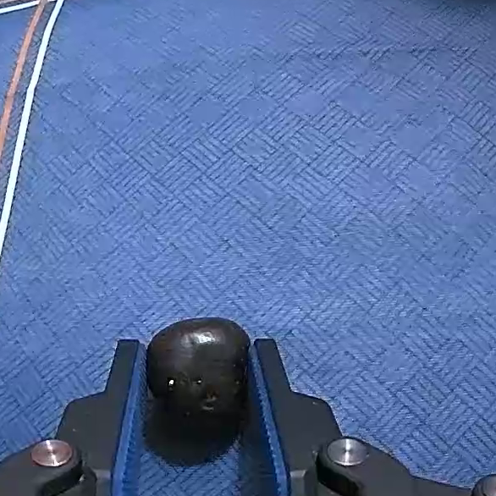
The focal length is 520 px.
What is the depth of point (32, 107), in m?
0.190
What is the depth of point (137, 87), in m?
0.180
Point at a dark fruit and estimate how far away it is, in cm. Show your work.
Pixel: (195, 360)
Edges: (194, 421), (199, 318)
Span in pixels = sqrt((199 - 194)^2 + (421 - 318)^2) = 103 px
Actual span: about 2.4 cm
Distance = focal length * actual span / span in pixels = 520 * 2.4 / 103 = 12.1 cm
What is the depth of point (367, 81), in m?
0.159
